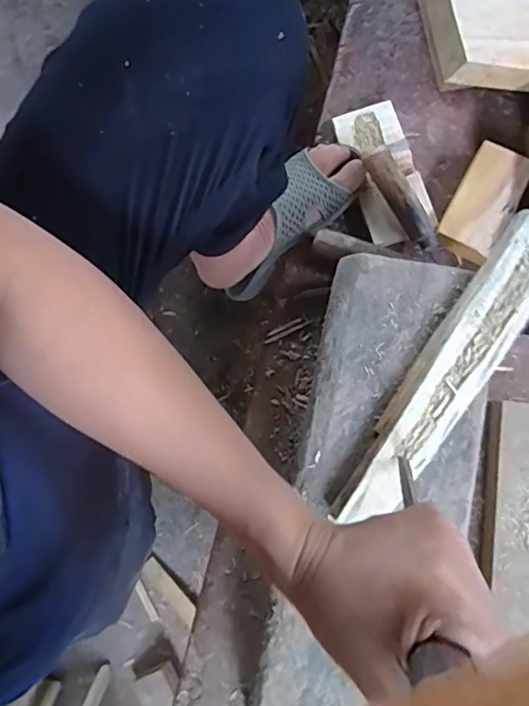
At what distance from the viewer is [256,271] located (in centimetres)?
66.4

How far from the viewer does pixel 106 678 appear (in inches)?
47.20

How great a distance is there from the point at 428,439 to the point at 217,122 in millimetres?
305

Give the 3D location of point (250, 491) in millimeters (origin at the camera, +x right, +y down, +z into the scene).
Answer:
(-7, 69, 288)

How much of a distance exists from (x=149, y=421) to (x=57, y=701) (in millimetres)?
1190

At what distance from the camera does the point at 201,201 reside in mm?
332

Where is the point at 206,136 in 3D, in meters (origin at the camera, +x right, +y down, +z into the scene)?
(-0.031, -0.119, 0.283)

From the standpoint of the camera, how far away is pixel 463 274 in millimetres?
481

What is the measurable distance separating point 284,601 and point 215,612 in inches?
6.75

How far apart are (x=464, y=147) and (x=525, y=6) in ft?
0.559

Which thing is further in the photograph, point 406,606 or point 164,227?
point 164,227

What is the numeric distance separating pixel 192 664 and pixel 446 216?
1.808 ft

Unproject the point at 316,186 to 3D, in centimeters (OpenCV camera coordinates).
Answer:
(6.0, -19.5, 60.5)

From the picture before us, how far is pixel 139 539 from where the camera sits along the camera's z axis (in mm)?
501

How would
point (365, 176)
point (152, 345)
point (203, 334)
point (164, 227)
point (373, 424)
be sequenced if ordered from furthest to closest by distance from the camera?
point (203, 334), point (365, 176), point (373, 424), point (164, 227), point (152, 345)

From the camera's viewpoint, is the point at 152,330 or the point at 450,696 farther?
the point at 152,330

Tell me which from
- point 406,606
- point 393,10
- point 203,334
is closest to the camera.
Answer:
point 406,606

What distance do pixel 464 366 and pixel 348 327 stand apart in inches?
4.04

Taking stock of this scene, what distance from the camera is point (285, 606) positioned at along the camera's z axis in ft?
1.537

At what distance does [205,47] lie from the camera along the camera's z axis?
0.248m

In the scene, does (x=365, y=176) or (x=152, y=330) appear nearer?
(x=152, y=330)

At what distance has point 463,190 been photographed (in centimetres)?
59.8

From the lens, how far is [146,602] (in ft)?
4.035
